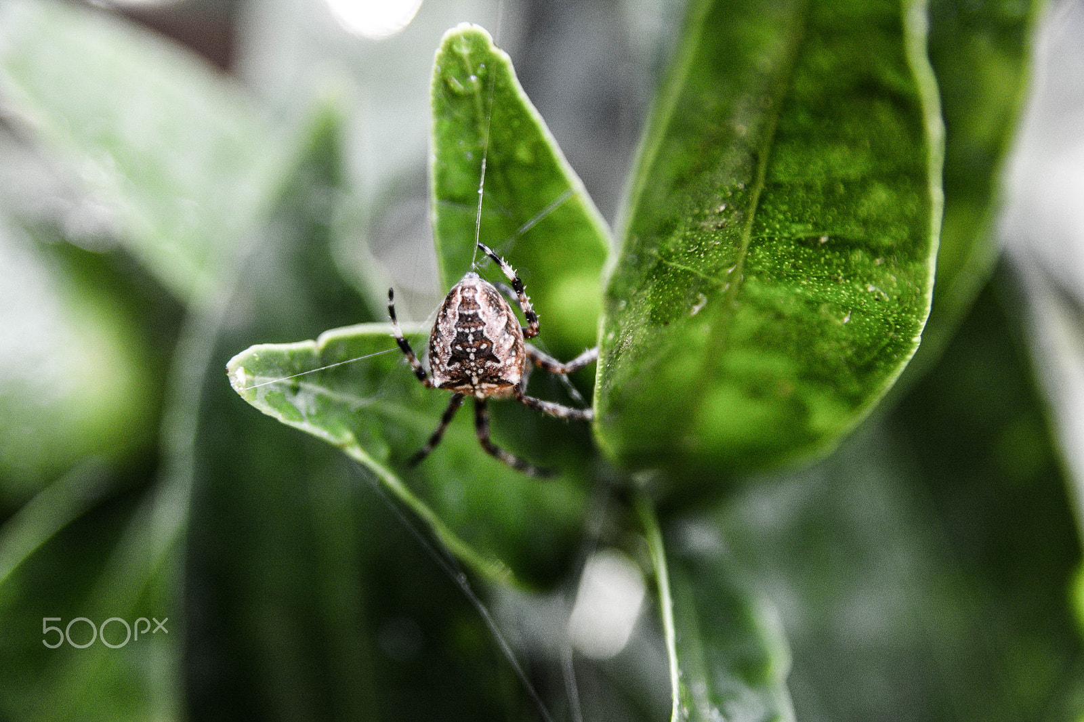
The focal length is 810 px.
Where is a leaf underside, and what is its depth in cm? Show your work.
Location: (512, 189)
Edge pixels: (444, 40), (580, 349)
Size in pixels = √((580 − 444)² + (349 − 40)²) = 338 px
Physical size ≈ 2.4 cm
Distance = focal length × physical size ÷ size in pixels = 810 × 2.4 ÷ 338 = 5.8 cm
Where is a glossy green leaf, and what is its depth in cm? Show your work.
Location: (398, 429)
Edge pixels: (252, 347), (567, 548)
Size in pixels = √((567 − 252)² + (548 − 347)²) = 374 px
Physical size ≈ 2.7 cm
Distance = focal length × physical size ÷ size in pixels = 810 × 2.7 ÷ 374 = 5.8 cm
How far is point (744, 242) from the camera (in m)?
0.052
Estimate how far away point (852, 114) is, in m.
0.048
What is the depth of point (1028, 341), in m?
0.082
